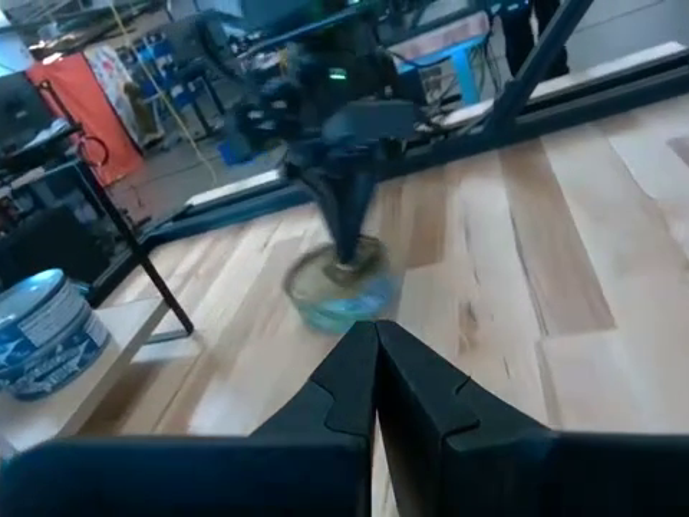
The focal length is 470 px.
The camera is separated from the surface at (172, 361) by 0.406 m.
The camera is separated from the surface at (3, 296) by 0.376 m.
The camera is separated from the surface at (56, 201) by 3.632 m.
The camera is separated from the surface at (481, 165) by 0.501 m.
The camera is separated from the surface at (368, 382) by 0.073 m.
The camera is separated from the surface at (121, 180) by 4.488 m.
